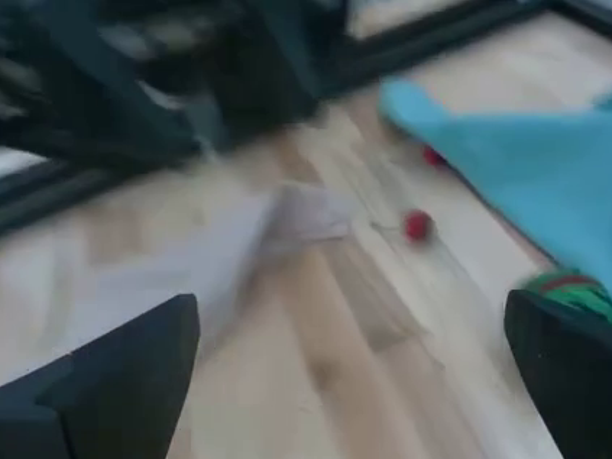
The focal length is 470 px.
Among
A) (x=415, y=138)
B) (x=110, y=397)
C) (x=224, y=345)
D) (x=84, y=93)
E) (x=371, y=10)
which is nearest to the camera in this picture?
(x=110, y=397)

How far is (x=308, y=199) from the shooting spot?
38.7 cm

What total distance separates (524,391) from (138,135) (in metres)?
0.254

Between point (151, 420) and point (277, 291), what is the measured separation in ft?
0.929

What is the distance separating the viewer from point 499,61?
1.627 ft

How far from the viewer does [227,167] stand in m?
0.479

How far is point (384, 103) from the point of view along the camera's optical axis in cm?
45.1

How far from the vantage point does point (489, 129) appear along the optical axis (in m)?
0.370

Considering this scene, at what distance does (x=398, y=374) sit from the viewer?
0.301m

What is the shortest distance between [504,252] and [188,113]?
14.06 inches

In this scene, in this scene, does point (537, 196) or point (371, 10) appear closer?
point (537, 196)

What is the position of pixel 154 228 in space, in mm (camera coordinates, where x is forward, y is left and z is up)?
(444, 143, 1)

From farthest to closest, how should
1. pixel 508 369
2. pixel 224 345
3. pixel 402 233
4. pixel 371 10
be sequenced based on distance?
pixel 371 10 > pixel 402 233 > pixel 224 345 > pixel 508 369

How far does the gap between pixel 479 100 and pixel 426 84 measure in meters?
0.064

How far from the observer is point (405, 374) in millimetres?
300

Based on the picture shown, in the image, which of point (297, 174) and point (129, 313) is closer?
point (129, 313)

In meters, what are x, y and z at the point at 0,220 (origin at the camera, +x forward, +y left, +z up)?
(0.482, 0.315, 0.009)

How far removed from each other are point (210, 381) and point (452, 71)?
397 millimetres

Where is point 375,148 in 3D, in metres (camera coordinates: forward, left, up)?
(0.449, -0.066, 0.078)

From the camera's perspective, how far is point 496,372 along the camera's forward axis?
0.944 ft

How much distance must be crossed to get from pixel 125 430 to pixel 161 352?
1.5cm

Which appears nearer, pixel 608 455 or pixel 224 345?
pixel 608 455

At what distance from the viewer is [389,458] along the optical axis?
0.883 ft
